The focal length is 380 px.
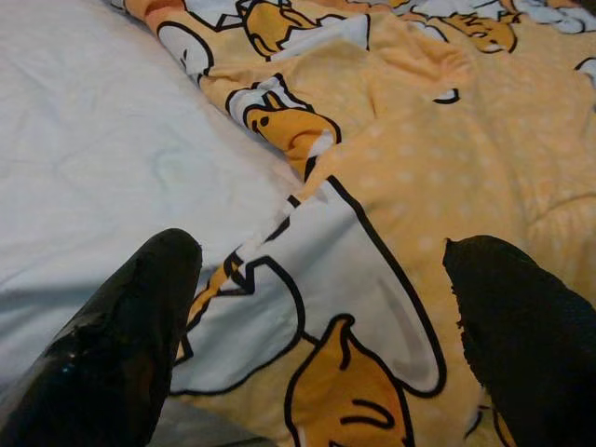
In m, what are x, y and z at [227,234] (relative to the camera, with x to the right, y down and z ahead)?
(-0.052, 0.011, 0.282)

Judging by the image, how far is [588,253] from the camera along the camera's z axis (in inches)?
12.56

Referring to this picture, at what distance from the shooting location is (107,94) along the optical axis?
1.264ft

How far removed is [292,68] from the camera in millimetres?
372

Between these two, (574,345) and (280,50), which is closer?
(574,345)

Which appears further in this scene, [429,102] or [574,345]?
[429,102]

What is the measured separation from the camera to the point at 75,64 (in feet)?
1.366

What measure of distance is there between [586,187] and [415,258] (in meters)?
0.201

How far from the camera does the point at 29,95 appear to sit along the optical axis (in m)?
0.375

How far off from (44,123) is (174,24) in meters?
0.171

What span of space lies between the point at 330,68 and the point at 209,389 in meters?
0.318

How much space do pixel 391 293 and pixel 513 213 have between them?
12.1cm

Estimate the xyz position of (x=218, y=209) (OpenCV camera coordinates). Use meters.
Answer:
(-0.063, -0.008, 0.299)

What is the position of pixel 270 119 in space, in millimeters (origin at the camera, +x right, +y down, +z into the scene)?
(-24, -87, 331)

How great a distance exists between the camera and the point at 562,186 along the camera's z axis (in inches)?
13.10

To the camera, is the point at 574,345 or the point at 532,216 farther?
the point at 532,216

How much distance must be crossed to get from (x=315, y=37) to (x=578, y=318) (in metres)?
0.430

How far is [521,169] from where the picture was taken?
0.338 metres

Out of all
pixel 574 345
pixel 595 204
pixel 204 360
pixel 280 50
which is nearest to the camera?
pixel 574 345

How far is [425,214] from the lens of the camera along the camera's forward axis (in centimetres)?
26.7

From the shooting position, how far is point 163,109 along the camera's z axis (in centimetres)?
37.5

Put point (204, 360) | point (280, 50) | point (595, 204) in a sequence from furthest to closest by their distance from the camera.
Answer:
point (280, 50) > point (595, 204) > point (204, 360)

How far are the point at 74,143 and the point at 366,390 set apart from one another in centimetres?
32.3
